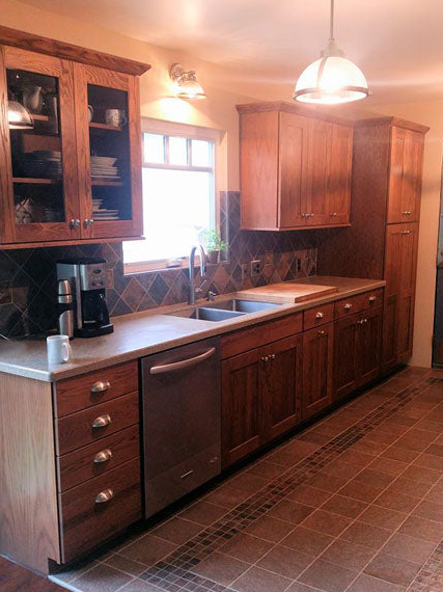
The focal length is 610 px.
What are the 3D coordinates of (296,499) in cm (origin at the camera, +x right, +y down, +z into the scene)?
(39, 106, 314)

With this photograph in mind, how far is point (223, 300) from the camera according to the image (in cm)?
409

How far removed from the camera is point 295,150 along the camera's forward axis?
4.32 metres

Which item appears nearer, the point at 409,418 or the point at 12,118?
the point at 12,118

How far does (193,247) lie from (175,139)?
2.34ft

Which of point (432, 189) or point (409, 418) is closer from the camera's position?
point (409, 418)

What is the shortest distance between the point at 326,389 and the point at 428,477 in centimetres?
107

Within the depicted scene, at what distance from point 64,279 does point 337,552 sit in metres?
1.76

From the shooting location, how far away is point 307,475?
3.41 meters

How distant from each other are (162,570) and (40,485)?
2.05 feet

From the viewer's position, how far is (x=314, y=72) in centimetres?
250

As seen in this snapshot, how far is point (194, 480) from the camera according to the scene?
3083mm

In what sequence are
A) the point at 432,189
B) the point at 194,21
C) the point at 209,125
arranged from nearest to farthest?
the point at 194,21 < the point at 209,125 < the point at 432,189

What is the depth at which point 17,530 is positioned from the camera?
258 cm

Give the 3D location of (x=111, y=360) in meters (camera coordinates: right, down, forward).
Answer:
(-0.46, 0.27, 2.54)

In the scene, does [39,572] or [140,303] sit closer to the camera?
[39,572]

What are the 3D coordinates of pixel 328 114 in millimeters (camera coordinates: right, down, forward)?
(818, -1385, 4648)

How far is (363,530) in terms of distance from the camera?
9.31 ft

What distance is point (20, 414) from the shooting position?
96.9 inches

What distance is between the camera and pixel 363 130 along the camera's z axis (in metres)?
5.02

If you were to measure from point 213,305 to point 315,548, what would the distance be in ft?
5.78

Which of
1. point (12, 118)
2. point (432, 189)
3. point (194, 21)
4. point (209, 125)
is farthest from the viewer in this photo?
point (432, 189)

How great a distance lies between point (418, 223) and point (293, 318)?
2357mm
